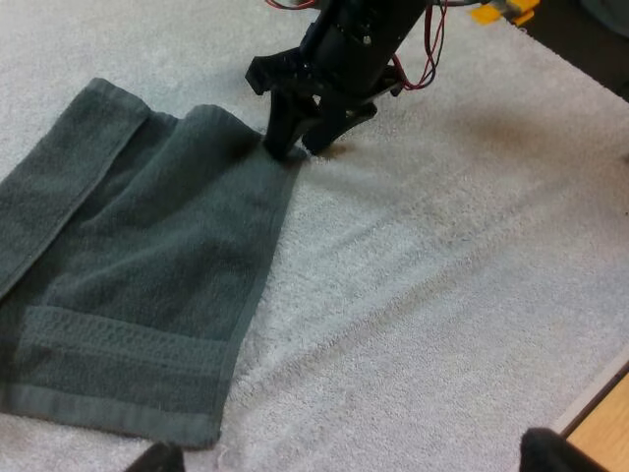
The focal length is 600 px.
### Give me the range from the camera to point (118, 249). Use centimetres. Format: JSON
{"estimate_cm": 44.0}

### Where along the depth axis is point (69, 55), counting from the camera? Use centimetres. Format: JSON
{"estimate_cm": 54.8}

### So how far is point (563, 144) from point (509, 117)? Use centimetres. Format: JSON
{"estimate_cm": 5.7}

### From the camera's point of view, which is nearer: point (13, 258) or point (218, 120)? Format: JSON
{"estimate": "point (13, 258)"}

